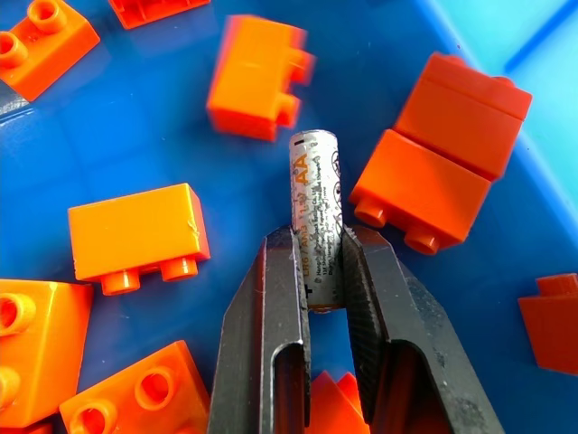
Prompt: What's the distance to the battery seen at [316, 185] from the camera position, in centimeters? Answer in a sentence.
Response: The distance between the lens and the battery seen at [316, 185] is 9.1 centimeters.

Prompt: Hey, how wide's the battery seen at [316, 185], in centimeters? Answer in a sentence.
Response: For the battery seen at [316, 185], the width is 1.3 centimeters.

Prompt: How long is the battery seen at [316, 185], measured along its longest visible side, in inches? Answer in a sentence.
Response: The actual length of the battery seen at [316, 185] is close to 1.8 inches.

